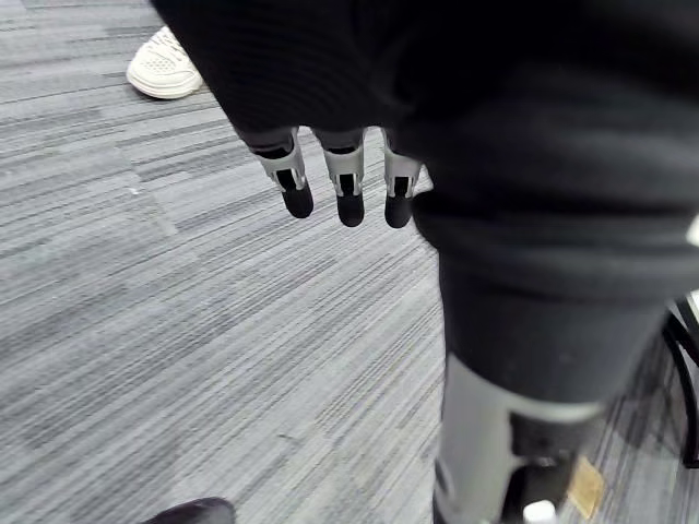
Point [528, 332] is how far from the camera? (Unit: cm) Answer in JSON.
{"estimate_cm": 6.3}

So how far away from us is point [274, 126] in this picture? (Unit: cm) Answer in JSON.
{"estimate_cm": 8.5}

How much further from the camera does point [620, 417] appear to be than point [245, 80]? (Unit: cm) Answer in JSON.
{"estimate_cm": 64.7}

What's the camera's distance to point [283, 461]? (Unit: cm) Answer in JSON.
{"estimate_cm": 43.9}

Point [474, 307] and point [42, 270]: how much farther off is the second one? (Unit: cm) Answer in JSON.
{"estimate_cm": 35.8}

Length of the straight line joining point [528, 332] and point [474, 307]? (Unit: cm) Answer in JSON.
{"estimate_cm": 1.1}

